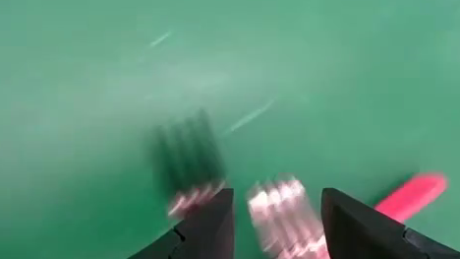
The fingertips will meet the red-pink-handled metal fork seen at (x=298, y=248) after a gripper-frame move of 1.2 cm right, 3.9 cm down and 2.6 cm forward.
